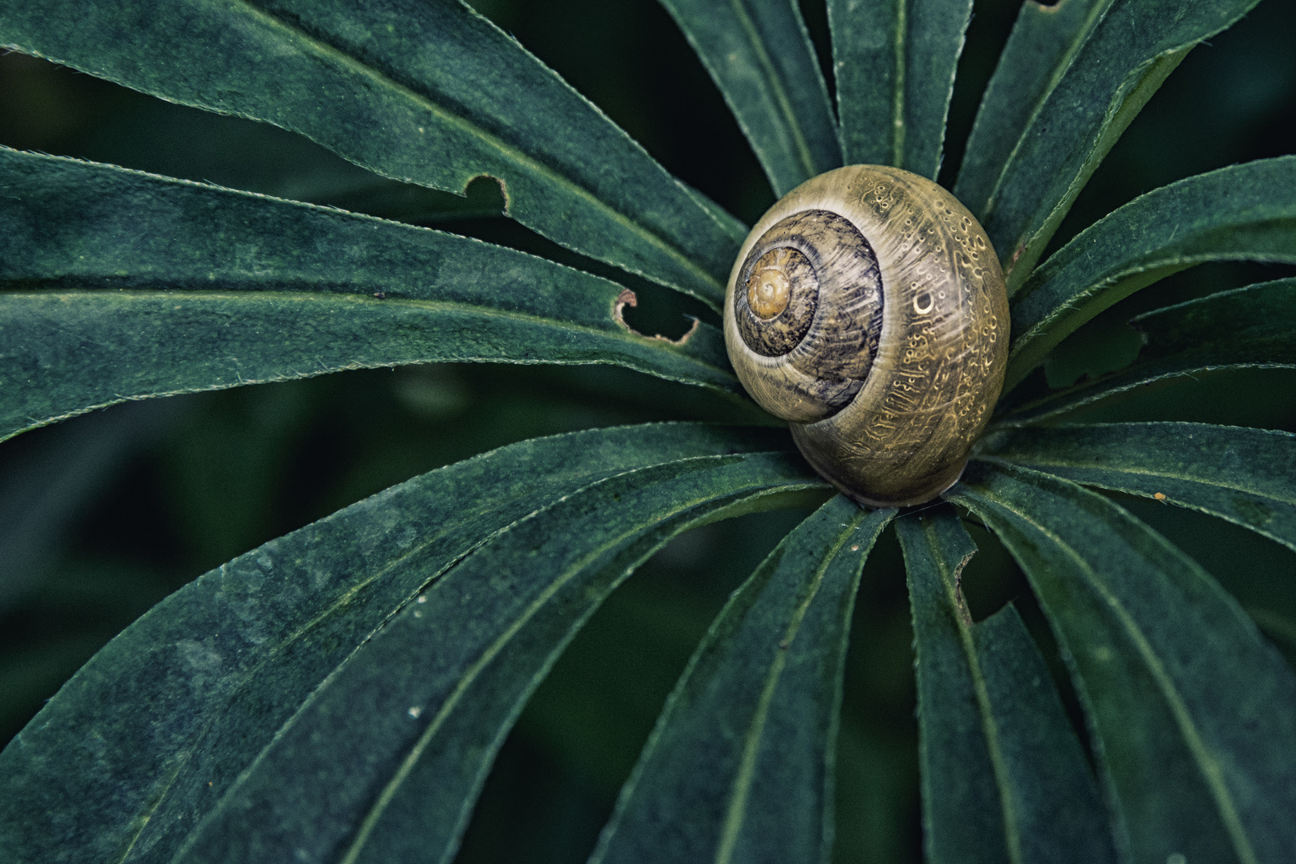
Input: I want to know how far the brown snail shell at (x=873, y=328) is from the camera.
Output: ~7.8 cm.
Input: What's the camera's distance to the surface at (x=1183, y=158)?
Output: ~10.8 cm.
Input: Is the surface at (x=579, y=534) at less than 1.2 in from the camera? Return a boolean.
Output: False
